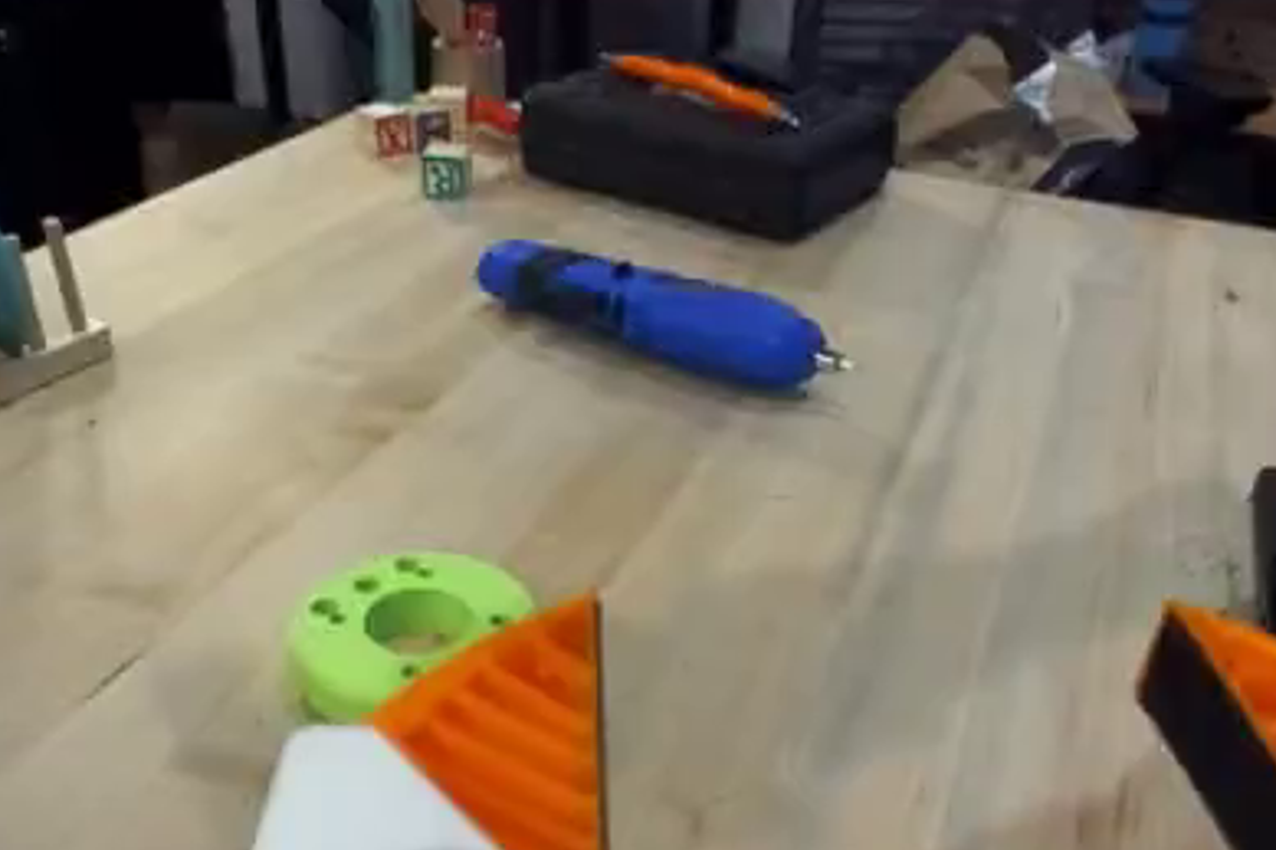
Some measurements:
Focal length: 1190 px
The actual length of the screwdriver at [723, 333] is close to 21.4 centimeters.
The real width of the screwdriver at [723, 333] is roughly 4.4 centimeters.
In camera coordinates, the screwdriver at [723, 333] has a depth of 60.0 centimeters.
